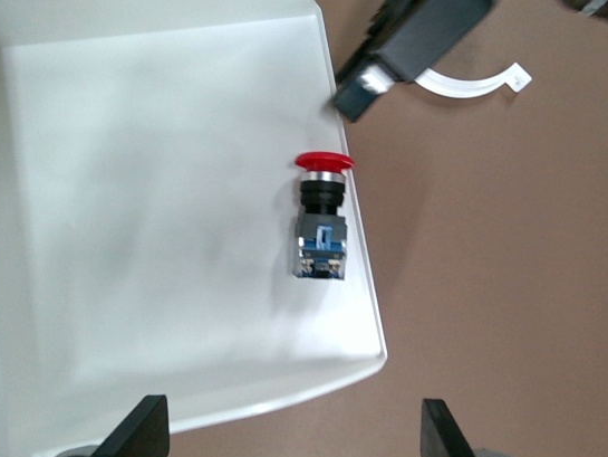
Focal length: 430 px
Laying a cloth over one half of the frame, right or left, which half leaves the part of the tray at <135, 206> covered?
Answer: Left.
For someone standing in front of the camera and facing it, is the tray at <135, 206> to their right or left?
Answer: Right.
